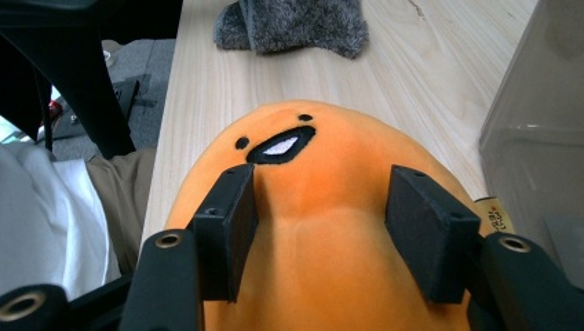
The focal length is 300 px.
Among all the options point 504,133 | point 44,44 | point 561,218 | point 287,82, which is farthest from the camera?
point 44,44

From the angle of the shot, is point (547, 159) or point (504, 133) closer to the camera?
point (547, 159)

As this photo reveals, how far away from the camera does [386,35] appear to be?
296mm

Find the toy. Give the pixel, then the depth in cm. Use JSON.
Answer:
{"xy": [317, 275], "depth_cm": 8.1}

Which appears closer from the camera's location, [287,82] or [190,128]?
[190,128]

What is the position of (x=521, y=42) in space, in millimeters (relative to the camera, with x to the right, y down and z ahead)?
(121, -65, 156)

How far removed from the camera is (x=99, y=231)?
282 millimetres

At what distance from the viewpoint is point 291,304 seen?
0.078 m

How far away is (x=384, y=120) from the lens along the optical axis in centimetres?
23.1

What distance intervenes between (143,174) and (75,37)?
0.184 m

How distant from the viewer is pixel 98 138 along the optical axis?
1.575ft

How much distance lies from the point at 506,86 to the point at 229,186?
0.567ft

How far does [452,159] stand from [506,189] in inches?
1.65

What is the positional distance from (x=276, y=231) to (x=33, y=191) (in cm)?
30.4

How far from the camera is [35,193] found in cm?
27.8

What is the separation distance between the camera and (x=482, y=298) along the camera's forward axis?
6.2 centimetres

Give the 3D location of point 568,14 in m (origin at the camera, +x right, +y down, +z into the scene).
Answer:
(0.112, -0.061, 0.121)

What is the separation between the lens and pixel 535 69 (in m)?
0.145
